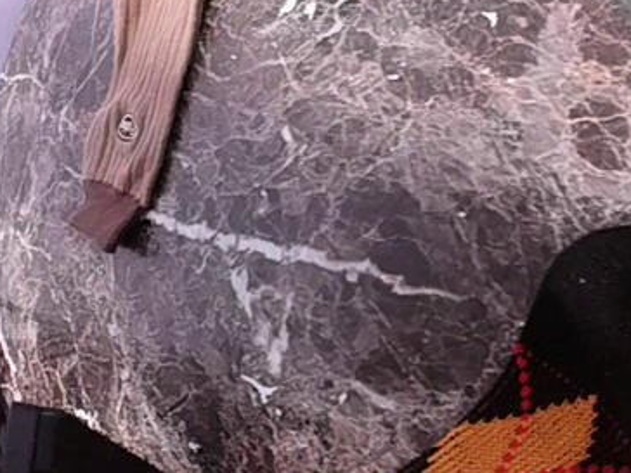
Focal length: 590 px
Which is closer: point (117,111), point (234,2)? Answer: point (234,2)
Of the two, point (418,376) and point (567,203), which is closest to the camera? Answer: point (567,203)
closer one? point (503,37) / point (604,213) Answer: point (604,213)
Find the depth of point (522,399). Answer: about 12.6 centimetres
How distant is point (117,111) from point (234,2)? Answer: about 8.9 centimetres
